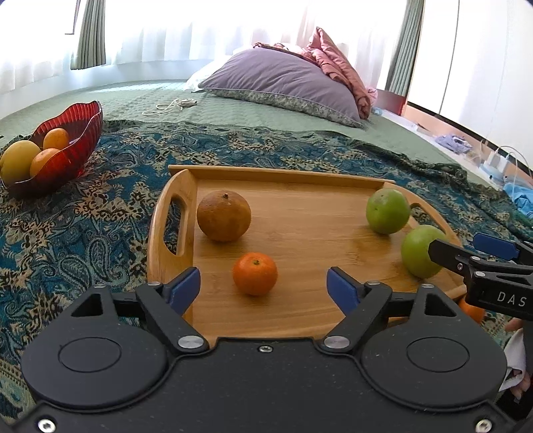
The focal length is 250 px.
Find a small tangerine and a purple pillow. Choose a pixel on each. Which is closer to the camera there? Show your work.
Small tangerine: at (255, 273), depth ~ 18.2 cm
Purple pillow: at (283, 83), depth ~ 87.5 cm
Comparison: 18.2 < 87.5
Answer: small tangerine
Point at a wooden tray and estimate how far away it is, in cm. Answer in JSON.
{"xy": [300, 310], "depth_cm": 18.9}
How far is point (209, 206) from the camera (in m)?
0.218
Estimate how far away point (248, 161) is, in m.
0.423
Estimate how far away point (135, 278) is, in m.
0.189
